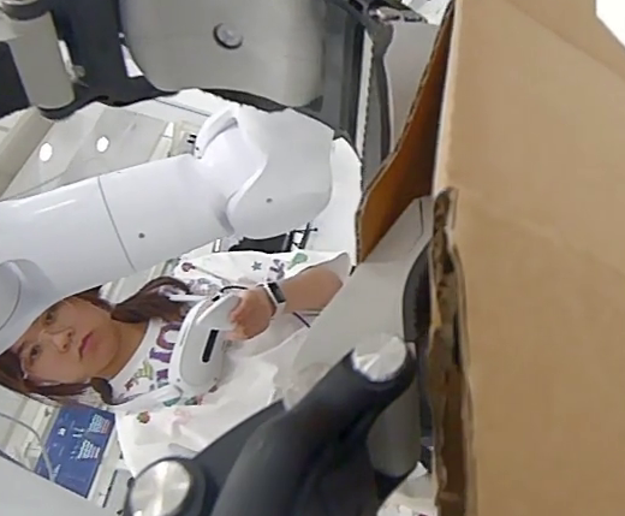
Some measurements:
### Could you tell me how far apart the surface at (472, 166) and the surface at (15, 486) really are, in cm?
45.1 cm.

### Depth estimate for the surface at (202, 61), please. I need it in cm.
17.9 cm.

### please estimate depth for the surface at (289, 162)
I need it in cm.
50.1 cm.

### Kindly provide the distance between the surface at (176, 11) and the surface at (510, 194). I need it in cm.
13.1 cm.

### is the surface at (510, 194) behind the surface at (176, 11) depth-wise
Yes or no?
No.

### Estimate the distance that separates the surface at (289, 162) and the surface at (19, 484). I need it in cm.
28.9 cm.

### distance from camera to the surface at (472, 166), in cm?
7.1 cm.

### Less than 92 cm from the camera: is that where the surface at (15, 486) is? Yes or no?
Yes.

